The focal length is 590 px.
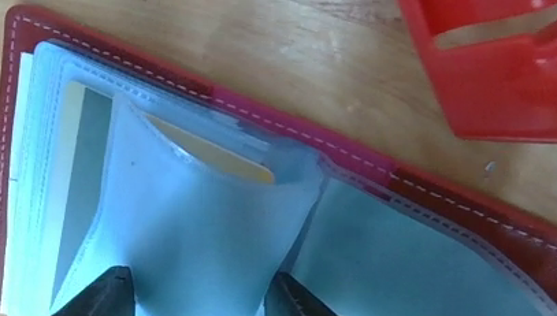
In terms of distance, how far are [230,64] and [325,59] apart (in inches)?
0.85

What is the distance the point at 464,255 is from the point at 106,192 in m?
0.084

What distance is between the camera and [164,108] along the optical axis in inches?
5.33

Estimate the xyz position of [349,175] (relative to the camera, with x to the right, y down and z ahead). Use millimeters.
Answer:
(15, 4, 130)

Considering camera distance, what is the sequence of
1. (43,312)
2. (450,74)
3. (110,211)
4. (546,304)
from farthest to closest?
(43,312) > (110,211) > (546,304) > (450,74)

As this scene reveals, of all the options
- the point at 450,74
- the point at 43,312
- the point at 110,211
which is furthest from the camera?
the point at 43,312

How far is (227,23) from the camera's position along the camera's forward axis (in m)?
0.132

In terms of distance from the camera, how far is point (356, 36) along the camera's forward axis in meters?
0.125

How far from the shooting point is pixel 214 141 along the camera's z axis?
130 millimetres

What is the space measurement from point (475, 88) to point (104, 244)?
0.098 m

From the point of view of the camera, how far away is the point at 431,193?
0.127 metres

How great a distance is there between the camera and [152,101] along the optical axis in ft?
0.448

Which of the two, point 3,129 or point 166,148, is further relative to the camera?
point 3,129

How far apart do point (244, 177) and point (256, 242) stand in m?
0.015

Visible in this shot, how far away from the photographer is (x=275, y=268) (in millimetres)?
135

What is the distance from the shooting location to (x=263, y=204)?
4.93 inches

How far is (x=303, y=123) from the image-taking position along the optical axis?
13.4 centimetres

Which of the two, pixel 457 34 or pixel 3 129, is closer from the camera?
pixel 457 34

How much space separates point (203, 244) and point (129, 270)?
0.022 meters

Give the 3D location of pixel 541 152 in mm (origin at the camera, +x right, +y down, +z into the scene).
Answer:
(51, -1, 122)

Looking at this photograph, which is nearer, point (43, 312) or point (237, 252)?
point (237, 252)

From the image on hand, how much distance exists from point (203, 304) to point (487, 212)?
66 millimetres

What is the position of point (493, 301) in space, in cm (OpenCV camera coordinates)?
(4.2, 2.9, 11.9)
